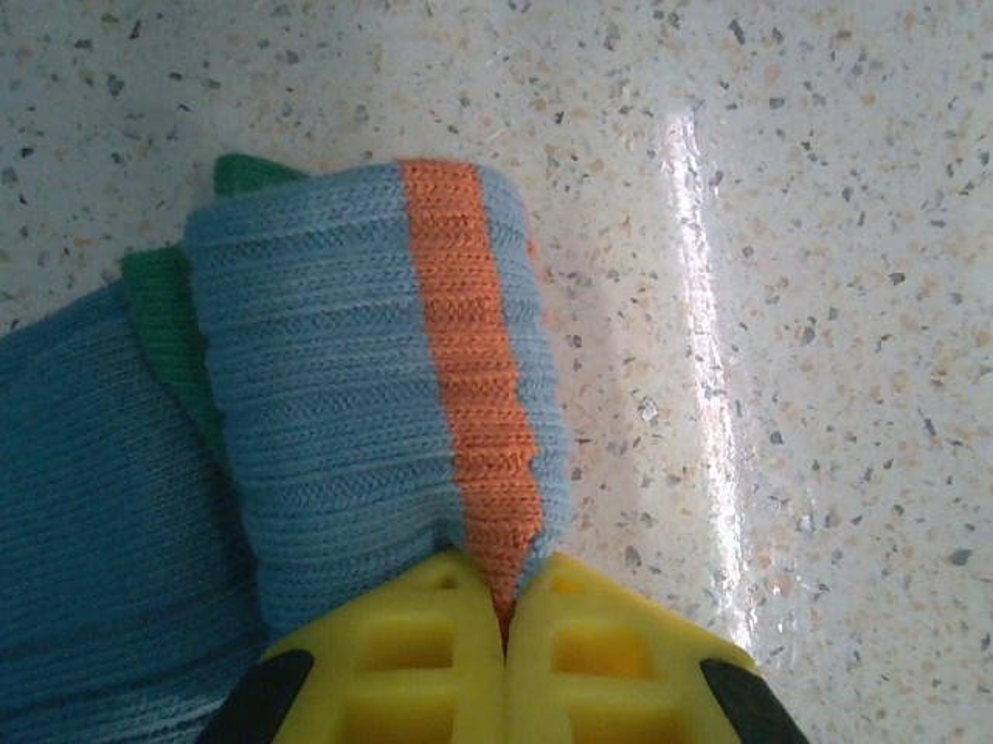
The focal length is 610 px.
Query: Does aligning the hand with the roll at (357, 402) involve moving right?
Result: No.
